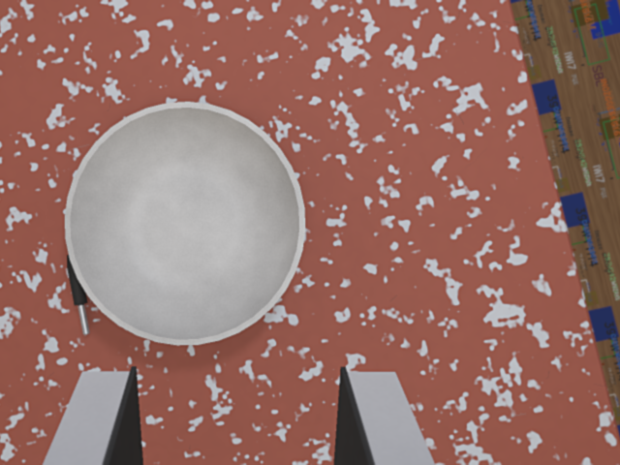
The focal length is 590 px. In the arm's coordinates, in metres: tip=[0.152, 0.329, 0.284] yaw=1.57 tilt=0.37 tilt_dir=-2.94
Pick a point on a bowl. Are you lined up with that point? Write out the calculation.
Bowl: at (185, 223)
Going straight down, the gripper lands at: (270, 295)
Gap right in the picture ≈ -0.050 m
Gap up in the picture ≈ 0.039 m
Picture right, in the arm's axes = (cos(yaw), sin(yaw)) = (cos(1.57), sin(1.57)) = (0.001, 1.000)
Picture up, in the arm's axes = (-sin(yaw), cos(yaw)) = (-1.000, 0.001)
Move = gap right × picture right + gap up × picture up = -0.050 × (0.001, 1.000) + 0.039 × (-1.000, 0.001) = (-0.039, -0.050) m
New position = tip + move = (0.152, 0.329) + (-0.039, -0.050) = (0.113, 0.279) m
Length of the move = √((-0.039)² + (-0.050)²) = 0.063 m
Lined up (within 0.02 m)? 0.063 ≥ 0.02, so no
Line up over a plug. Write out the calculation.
Plug: at (77, 296)
Going straight down, the gripper lands at: (270, 295)
Gap right in the picture ≈ -0.113 m
Gap up in the picture ≈ -0.003 m
Picture right, in the arm's axes = (cos(yaw), sin(yaw)) = (cos(1.57), sin(1.57)) = (0.001, 1.000)
Picture up, in the arm's axes = (-sin(yaw), cos(yaw)) = (-1.000, 0.001)
Move = gap right × picture right + gap up × picture up = -0.113 × (0.001, 1.000) + (-0.003) × (-1.000, 0.001) = (0.003, -0.113) m
New position = tip + move = (0.152, 0.329) + (0.003, -0.113) = (0.155, 0.216) m
Length of the move = √(0.003² + (-0.113)²) = 0.113 m
Already lined up (within 0.02 m)? 0.113 ≥ 0.02, so no
